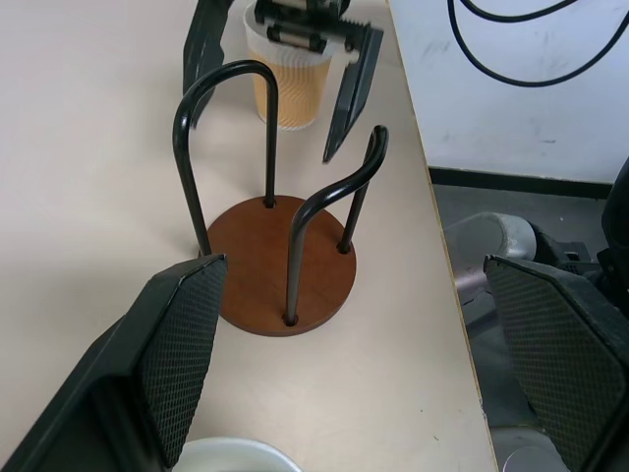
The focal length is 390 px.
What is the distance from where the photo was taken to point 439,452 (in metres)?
0.219

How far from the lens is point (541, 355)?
0.257ft

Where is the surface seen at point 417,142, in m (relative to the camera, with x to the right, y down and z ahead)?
(0.093, -0.087, 0.350)

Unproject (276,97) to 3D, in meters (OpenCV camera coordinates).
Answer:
(-0.020, -0.073, 0.203)

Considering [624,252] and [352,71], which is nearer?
[352,71]

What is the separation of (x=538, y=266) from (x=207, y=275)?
2.95 inches

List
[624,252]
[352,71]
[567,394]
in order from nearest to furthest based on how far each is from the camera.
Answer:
[567,394] → [352,71] → [624,252]

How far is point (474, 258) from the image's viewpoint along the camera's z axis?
1.396 feet

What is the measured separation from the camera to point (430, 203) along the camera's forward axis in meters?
0.314

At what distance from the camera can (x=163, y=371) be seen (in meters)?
0.066

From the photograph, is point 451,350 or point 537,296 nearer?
point 537,296

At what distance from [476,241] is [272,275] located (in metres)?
0.273

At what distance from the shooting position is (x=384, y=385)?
0.235 meters

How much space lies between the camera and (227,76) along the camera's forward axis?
17.1 centimetres

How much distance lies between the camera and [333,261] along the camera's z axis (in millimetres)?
267

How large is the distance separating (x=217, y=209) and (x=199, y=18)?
0.126m

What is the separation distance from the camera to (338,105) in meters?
0.201

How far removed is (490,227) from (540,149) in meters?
0.823

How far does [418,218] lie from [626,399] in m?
0.251

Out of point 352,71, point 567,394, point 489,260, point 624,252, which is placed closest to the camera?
point 567,394

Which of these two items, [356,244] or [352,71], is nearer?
[352,71]

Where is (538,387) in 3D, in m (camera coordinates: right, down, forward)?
(0.046, 0.031, 0.079)
